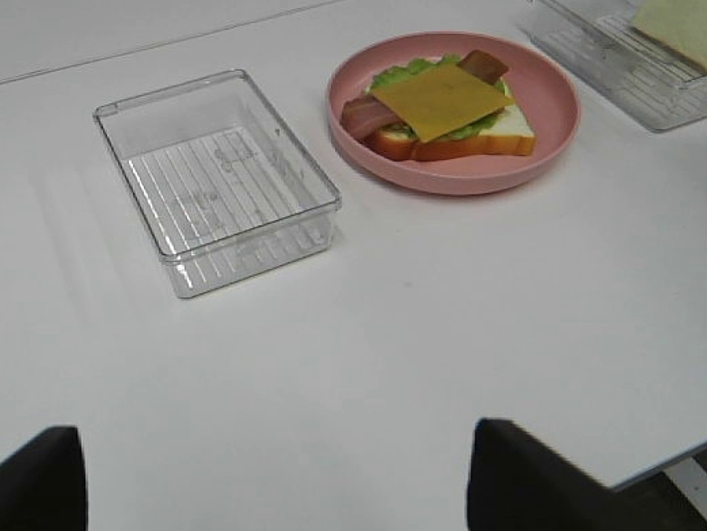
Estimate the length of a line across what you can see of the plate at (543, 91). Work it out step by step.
Actual size: about 20.3 cm
Opposite edges: (329, 113), (580, 113)
Size in pixels = 580 - 329 = 251 px
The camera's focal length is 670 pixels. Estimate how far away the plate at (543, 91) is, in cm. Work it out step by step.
Distance from the camera = focal length * actual size / size in pixels = 670 * 20.3 / 251 = 54.2 cm
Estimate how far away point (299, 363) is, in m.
0.435
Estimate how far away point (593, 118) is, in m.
0.593
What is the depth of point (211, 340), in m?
0.449
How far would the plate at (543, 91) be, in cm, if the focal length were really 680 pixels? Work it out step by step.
Distance from the camera = focal length * actual size / size in pixels = 680 * 20.3 / 251 = 55.0 cm
